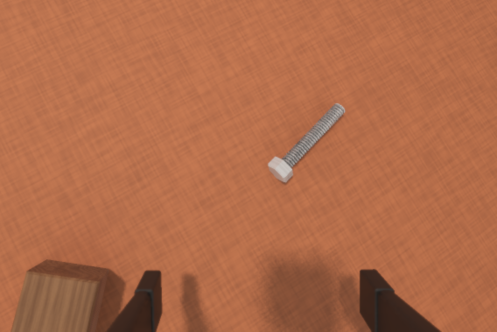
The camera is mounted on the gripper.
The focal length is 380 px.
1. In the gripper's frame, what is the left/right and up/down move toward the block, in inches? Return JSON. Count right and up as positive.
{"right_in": -3.3, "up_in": -0.5}
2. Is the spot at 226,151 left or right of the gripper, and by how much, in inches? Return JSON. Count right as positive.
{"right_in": -0.5}
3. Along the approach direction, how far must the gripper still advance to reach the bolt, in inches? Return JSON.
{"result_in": 2.9}
